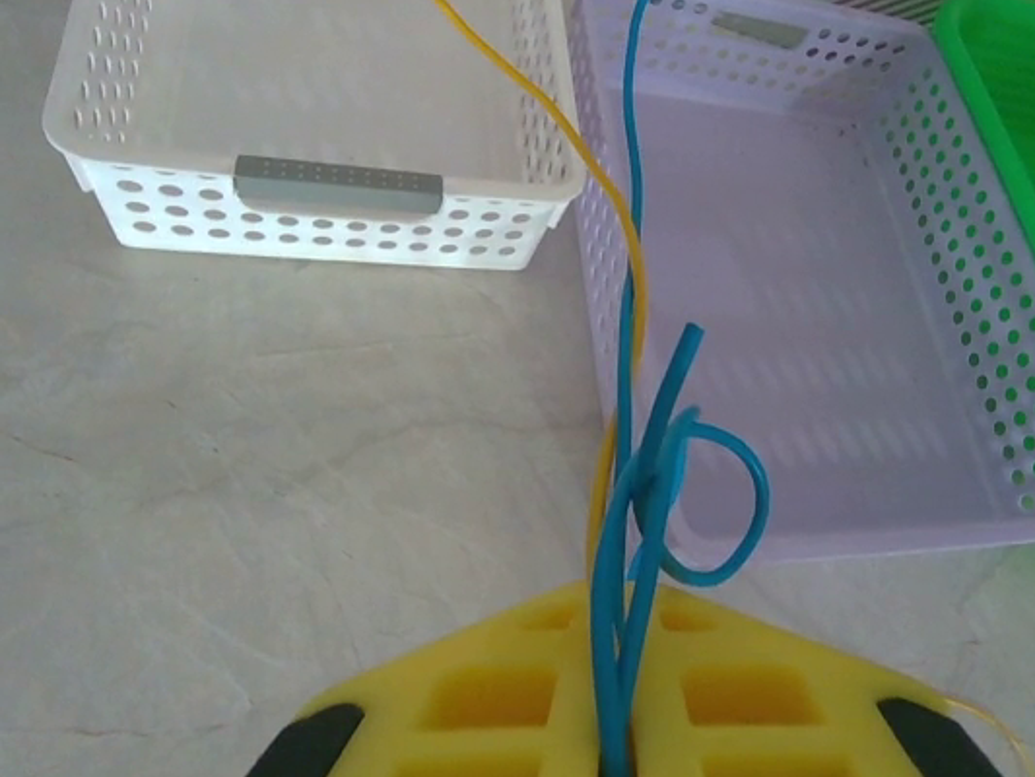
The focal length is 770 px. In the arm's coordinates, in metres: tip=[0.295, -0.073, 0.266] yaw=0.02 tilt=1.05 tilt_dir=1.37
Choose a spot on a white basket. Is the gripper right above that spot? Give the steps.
White basket: pixel (247, 18)
Going straight down, the gripper lands at: (391, 748)
Gap right in the image ≈ -0.132 m
Gap up in the image ≈ 0.359 m
Image right, in the arm's axes = (cos(yaw), sin(yaw)) = (cos(0.02), sin(0.02)) = (1.000, 0.020)
Image up, in the arm's axes = (-sin(yaw), cos(yaw)) = (-0.020, 1.000)
Move = gap right × image right + gap up × image up = -0.132 × (1.000, 0.020) + 0.359 × (-0.020, 1.000) = (-0.139, 0.356) m
Goal = tip + move = (0.295, -0.073) + (-0.139, 0.356) = (0.156, 0.283) m
Length of the move = √((-0.139)² + 0.356²) = 0.382 m
Lined up (within 0.02 m)? 0.382 ≥ 0.02, so no
